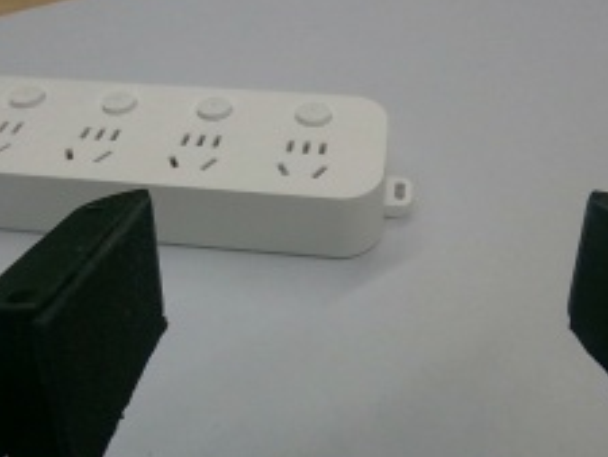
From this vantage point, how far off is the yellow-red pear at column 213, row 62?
Yellow-red pear not visible.

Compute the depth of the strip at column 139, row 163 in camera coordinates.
231 millimetres.

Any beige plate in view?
No.

